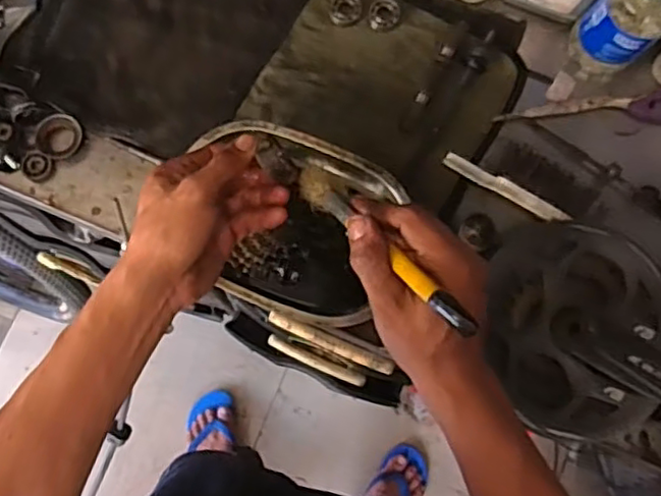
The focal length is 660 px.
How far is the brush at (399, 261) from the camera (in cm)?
44.2
